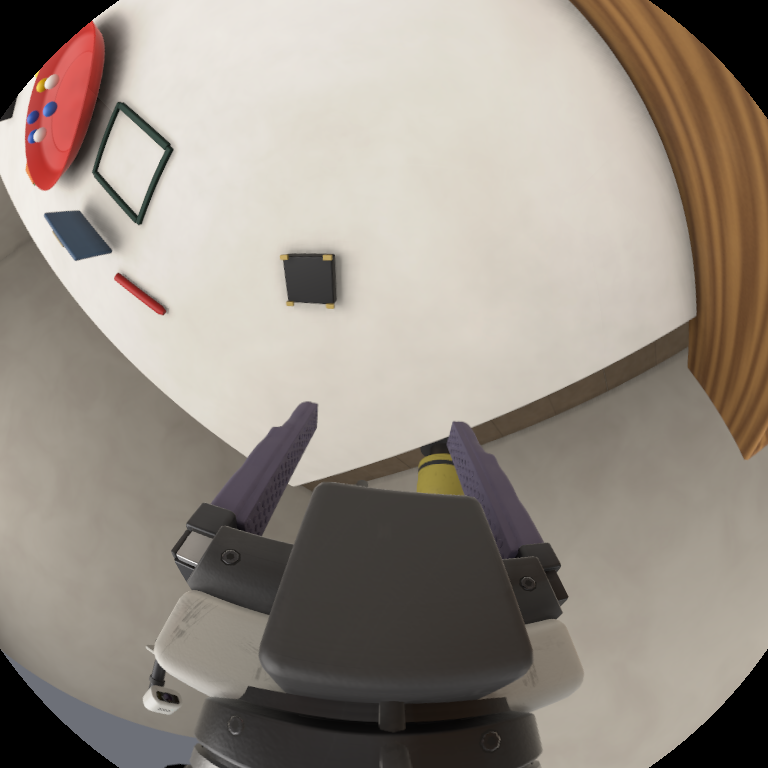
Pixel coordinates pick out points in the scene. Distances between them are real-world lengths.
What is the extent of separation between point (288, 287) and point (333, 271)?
0.060 meters

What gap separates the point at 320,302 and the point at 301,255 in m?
0.061

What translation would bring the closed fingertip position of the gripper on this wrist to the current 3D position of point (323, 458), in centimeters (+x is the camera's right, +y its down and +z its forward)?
(-13.1, 13.6, 41.6)

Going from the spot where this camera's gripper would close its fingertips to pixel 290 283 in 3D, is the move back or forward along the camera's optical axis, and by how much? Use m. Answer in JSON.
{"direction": "forward", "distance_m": 0.137}

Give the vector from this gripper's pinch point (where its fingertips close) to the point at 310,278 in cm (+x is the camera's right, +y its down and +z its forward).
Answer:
(-8.4, -14.4, 13.0)

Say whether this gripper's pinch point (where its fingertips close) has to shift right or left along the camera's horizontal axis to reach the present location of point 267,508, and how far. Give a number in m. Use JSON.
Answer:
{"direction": "left", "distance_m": 0.042}

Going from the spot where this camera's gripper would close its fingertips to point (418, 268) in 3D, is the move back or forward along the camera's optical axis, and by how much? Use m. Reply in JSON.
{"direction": "forward", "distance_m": 0.120}

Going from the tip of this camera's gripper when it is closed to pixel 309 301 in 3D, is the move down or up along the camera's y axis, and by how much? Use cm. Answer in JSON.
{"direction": "up", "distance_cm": 12.3}

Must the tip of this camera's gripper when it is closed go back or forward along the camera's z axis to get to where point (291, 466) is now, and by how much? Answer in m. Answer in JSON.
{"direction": "back", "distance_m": 0.049}

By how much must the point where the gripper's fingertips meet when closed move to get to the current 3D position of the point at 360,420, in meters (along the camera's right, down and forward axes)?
(-0.040, 0.037, 0.307)

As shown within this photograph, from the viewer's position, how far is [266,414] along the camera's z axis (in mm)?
508

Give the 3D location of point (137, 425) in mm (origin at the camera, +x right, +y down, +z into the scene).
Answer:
(-1859, 313, 1530)

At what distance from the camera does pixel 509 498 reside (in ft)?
0.313

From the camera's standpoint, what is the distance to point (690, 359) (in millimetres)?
282

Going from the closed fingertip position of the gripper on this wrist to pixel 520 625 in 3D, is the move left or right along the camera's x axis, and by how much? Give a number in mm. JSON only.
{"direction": "right", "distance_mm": 16}

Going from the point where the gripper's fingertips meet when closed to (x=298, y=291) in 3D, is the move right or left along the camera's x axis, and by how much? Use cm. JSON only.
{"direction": "left", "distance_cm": 10.1}

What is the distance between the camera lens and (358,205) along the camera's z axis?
0.247m

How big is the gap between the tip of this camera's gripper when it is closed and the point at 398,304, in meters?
0.194

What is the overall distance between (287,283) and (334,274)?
58mm

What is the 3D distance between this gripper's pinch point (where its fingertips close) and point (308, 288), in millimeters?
213
